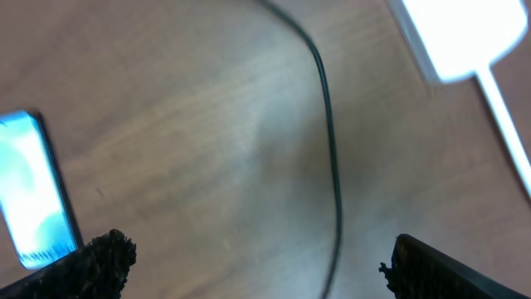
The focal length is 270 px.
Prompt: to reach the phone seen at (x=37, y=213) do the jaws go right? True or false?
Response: false

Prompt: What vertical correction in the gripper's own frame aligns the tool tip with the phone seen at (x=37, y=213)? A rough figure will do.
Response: 4 in down.

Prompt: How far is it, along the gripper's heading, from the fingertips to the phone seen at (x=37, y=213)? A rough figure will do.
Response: Roughly 6 in.

